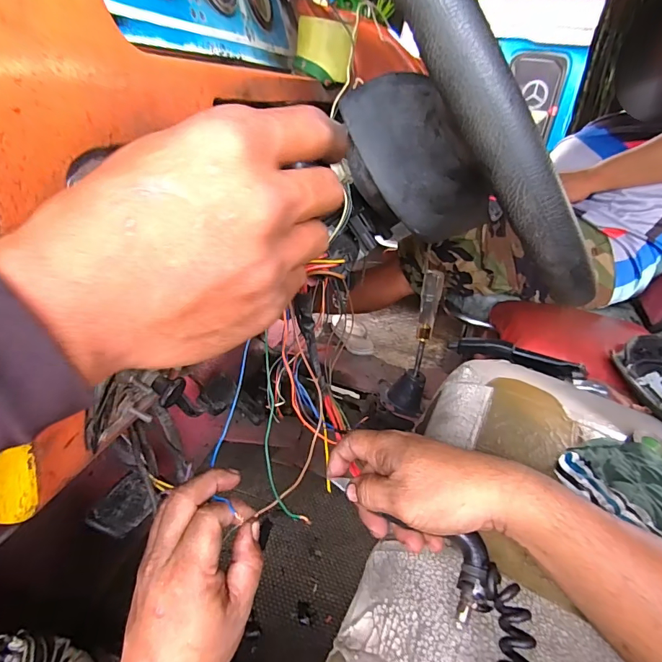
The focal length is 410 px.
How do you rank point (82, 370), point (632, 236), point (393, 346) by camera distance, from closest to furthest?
point (82, 370), point (632, 236), point (393, 346)

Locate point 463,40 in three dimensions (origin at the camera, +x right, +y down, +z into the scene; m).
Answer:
(0.056, -0.122, 0.171)

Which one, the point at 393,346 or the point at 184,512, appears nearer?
the point at 184,512

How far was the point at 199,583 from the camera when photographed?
0.269m

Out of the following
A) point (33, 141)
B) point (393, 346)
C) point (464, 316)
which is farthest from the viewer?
point (393, 346)

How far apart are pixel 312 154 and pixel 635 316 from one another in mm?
1022

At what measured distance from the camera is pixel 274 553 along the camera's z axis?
2.181ft

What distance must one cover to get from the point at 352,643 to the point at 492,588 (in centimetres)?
11.9

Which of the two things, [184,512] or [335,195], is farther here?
[184,512]

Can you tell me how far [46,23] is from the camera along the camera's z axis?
16.4cm

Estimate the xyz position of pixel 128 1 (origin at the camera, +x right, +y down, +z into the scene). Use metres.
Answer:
(-0.127, -0.206, 0.254)

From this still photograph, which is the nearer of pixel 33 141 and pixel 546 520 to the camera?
pixel 33 141

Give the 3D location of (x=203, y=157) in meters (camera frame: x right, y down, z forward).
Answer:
(-0.042, -0.057, 0.133)

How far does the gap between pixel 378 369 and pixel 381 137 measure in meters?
0.927

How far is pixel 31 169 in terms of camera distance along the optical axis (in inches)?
6.69

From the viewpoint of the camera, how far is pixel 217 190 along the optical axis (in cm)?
13.5

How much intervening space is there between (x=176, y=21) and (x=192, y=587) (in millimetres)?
392

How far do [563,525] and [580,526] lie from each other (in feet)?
0.035

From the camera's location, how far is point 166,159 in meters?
0.132

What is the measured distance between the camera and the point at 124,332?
141 millimetres

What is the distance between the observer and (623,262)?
31.13 inches

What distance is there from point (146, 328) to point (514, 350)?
26.20 inches

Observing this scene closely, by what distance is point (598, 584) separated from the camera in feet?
0.865
